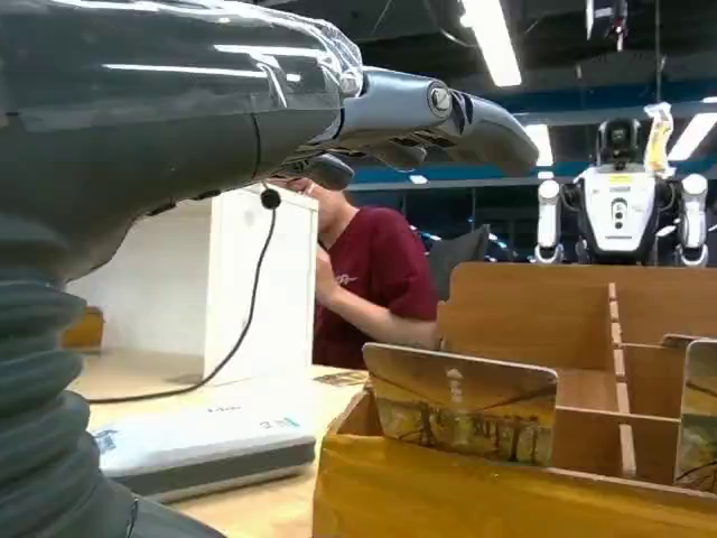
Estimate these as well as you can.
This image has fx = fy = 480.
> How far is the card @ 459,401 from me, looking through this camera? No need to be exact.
135 millimetres
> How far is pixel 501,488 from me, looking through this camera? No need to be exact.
140 millimetres
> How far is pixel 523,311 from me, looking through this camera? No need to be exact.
281 millimetres
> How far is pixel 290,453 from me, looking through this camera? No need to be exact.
302 millimetres
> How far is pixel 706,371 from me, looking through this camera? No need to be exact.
123 millimetres
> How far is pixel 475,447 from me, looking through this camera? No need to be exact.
145 millimetres
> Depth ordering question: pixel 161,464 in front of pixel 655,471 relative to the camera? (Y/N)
N
